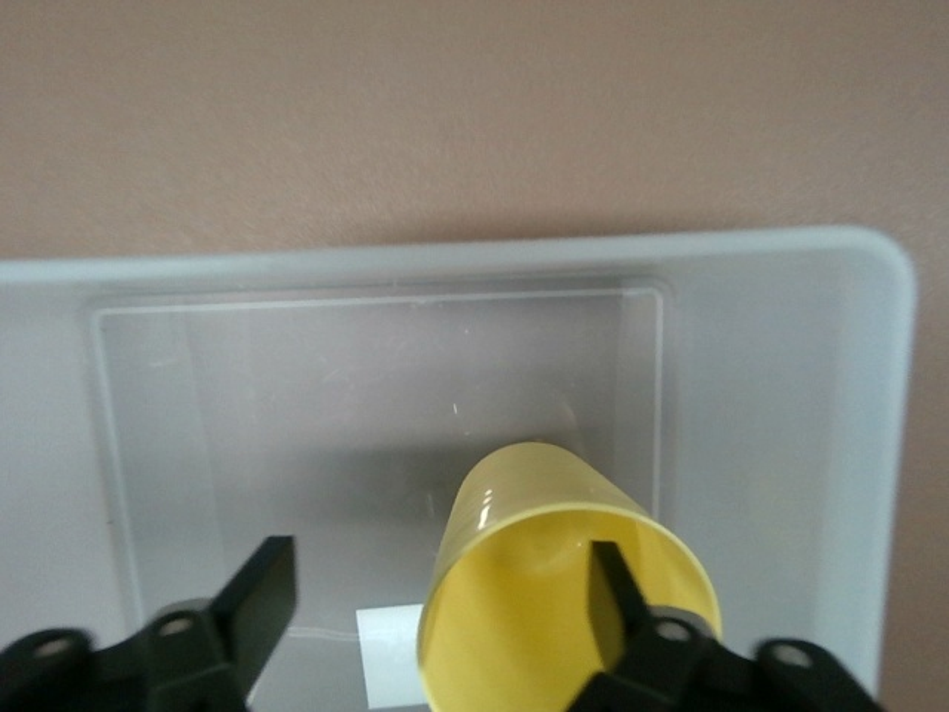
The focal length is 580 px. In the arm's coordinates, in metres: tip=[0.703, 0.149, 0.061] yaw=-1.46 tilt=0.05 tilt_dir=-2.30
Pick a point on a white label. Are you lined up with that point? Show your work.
White label: pixel (389, 651)
Spot straight below the gripper: (443, 579)
Gap right in the picture ~ -0.026 m
Gap up in the picture ~ -0.063 m
Picture right, in the arm's axes = (cos(yaw), sin(yaw)) = (cos(-1.46), sin(-1.46)) = (0.111, -0.994)
Picture up, in the arm's axes = (-sin(yaw), cos(yaw)) = (0.994, 0.111)
Move = gap right * picture right + gap up * picture up = -0.026 * (0.111, -0.994) + (-0.063) * (0.994, 0.111) = (-0.066, 0.019) m
Goal = tip + move = (0.703, 0.149) + (-0.066, 0.019) = (0.637, 0.168) m
Distance to move = sqrt((-0.066)**2 + 0.019**2) = 0.069 m
Lined up (within 0.02 m)? 0.069 >= 0.02, so no
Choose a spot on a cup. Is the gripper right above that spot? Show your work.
Cup: pixel (562, 594)
Spot straight below the gripper: (443, 579)
Gap right in the picture ~ 0.042 m
Gap up in the picture ~ -0.031 m
Picture right, in the arm's axes = (cos(yaw), sin(yaw)) = (cos(-1.46), sin(-1.46)) = (0.111, -0.994)
Picture up, in the arm's axes = (-sin(yaw), cos(yaw)) = (0.994, 0.111)
Move = gap right * picture right + gap up * picture up = 0.042 * (0.111, -0.994) + (-0.031) * (0.994, 0.111) = (-0.026, -0.045) m
Goal = tip + move = (0.703, 0.149) + (-0.026, -0.045) = (0.677, 0.104) m
Distance to move = sqrt((-0.026)**2 + (-0.045)**2) = 0.052 m
Lined up (within 0.02 m)? 0.052 >= 0.02, so no
